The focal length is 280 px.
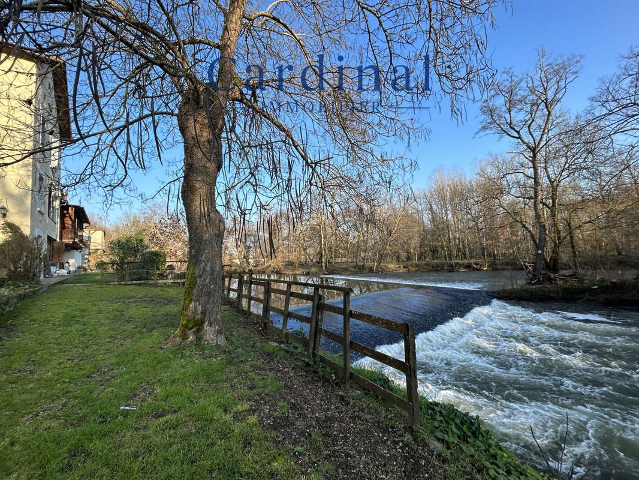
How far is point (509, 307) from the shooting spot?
13531mm

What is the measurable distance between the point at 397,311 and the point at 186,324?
9.09 m

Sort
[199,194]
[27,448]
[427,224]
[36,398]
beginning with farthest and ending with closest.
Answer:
[427,224], [199,194], [36,398], [27,448]

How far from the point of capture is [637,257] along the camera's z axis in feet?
39.5

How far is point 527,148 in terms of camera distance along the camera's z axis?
17.5 metres

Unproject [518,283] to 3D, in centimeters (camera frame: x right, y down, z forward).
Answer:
(1223, 267, 1742)

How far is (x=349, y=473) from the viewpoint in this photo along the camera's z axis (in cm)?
242

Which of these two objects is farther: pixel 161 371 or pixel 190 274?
pixel 190 274

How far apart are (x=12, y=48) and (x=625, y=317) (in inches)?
658

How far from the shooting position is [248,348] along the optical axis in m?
5.20

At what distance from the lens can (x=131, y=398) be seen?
332 centimetres

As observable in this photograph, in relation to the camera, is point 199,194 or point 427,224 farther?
point 427,224

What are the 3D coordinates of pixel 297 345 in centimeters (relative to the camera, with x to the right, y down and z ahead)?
(-42, 202, 542)

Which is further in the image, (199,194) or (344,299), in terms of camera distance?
(199,194)

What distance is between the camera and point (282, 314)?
5.69 meters

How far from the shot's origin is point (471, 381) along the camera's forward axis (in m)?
5.92

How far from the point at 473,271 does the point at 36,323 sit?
116 ft

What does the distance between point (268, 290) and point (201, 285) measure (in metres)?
1.87

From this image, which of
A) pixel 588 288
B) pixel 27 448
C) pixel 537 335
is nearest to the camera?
pixel 27 448

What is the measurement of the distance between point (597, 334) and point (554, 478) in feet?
28.4

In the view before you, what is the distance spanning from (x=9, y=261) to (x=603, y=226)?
22.5 meters

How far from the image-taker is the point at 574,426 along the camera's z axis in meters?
4.52

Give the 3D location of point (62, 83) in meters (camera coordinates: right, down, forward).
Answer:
(-3.42, -2.07, 3.77)
